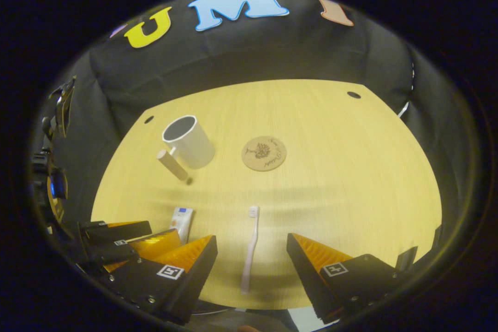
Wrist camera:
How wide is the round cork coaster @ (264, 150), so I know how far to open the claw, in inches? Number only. 3.4
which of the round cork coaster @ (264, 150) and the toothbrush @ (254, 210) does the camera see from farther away round cork coaster
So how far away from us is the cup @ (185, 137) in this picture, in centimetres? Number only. 21.9
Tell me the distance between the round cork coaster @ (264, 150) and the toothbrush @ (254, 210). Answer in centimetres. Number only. 13.2
